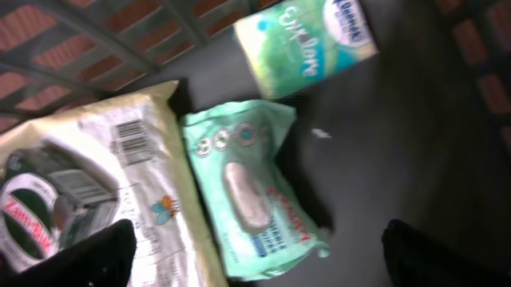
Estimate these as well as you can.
The camera sees the green packet near x=267, y=233 at a depth of 6 in.
